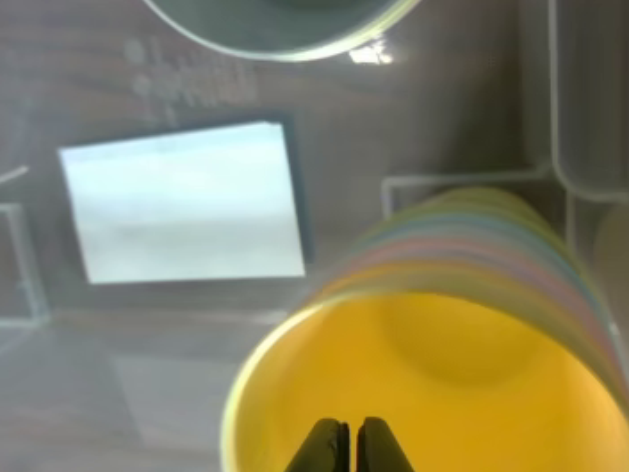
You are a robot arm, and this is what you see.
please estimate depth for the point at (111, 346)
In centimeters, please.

Looks like 32.5 cm.

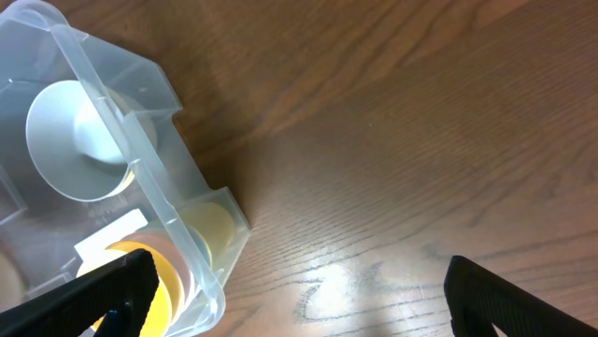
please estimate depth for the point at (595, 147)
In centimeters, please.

Looks like 27.9 cm.

